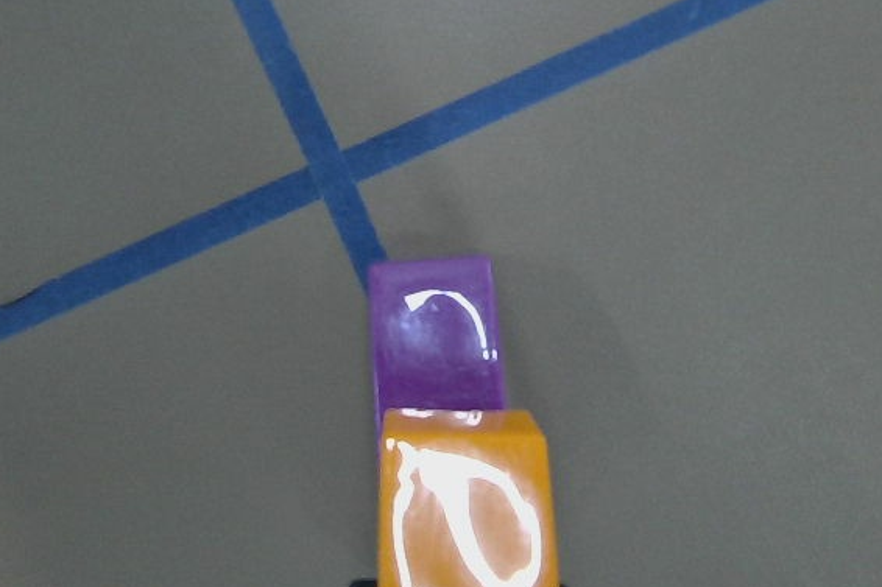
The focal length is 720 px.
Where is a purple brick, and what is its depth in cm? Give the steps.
Location: (435, 329)
Opposite edges: (373, 350), (499, 342)
Apparent span = √((499 - 373)² + (350 - 342)²) = 126 px
Real span ≈ 3.1 cm
Depth = focal length × real span / apparent span = 720 × 3.1 / 126 = 17.7 cm
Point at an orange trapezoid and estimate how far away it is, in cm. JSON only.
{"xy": [463, 514], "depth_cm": 13.6}
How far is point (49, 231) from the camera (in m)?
0.205
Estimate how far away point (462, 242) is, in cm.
20.1
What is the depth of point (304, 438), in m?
0.203
